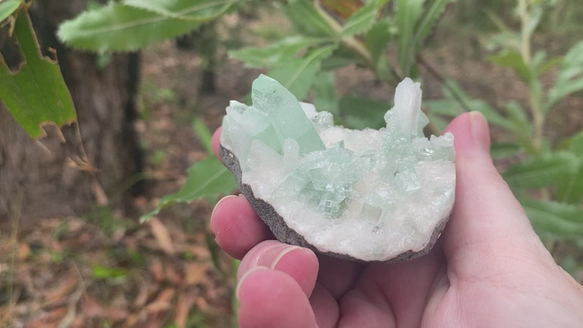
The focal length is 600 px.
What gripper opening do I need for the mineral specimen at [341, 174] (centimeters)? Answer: 7 centimeters
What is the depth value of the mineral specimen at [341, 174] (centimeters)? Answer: 19 centimeters
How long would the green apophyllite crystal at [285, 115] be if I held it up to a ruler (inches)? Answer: 1 inch
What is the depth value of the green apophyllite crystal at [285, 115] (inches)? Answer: 8 inches
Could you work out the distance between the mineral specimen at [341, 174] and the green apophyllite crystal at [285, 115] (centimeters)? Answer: 3 centimeters
